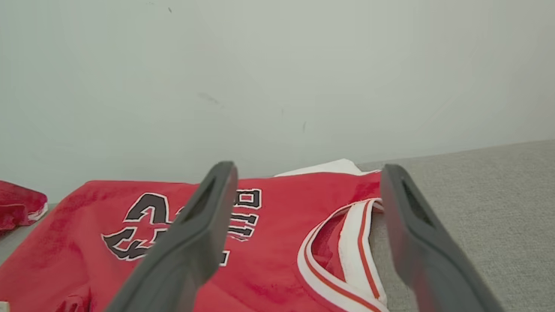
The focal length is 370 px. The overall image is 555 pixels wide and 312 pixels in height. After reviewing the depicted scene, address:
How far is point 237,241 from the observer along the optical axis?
0.34 m

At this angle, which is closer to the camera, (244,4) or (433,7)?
(433,7)

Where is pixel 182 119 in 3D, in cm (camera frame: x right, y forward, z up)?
(-18.0, 71.4, 6.9)

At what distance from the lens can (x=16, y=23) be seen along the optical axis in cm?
71.1

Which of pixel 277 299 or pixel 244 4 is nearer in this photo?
pixel 277 299

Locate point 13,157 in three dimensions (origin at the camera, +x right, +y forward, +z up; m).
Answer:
(-0.573, 0.840, -0.002)

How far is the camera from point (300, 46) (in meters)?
0.61

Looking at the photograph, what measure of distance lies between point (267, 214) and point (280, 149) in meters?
0.34

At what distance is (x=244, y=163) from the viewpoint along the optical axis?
2.367 ft

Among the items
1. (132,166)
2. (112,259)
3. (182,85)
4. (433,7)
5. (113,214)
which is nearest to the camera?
(112,259)

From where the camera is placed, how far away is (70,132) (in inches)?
30.73

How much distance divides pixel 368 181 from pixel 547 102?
0.42m

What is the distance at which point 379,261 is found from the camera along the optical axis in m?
0.28

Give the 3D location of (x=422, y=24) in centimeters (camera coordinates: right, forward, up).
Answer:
(22.8, 55.6, 20.9)

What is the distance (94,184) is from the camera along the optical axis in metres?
0.45

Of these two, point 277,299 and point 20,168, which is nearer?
point 277,299

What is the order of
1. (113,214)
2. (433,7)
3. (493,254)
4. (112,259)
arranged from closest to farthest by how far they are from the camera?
(493,254) → (112,259) → (113,214) → (433,7)

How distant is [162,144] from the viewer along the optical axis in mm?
746

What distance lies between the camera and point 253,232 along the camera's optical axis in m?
0.35

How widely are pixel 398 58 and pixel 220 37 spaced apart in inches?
11.98

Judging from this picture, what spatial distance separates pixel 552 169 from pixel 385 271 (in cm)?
22.7

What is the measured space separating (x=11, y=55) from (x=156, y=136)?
316 millimetres

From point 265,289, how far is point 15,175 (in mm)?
819
